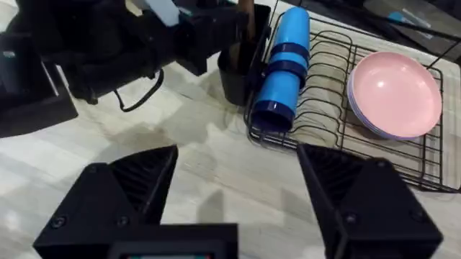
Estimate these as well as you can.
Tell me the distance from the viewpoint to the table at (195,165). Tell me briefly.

Close to 480 mm.

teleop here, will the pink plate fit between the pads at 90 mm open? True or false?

False.

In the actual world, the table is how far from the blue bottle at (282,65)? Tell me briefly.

~237 mm

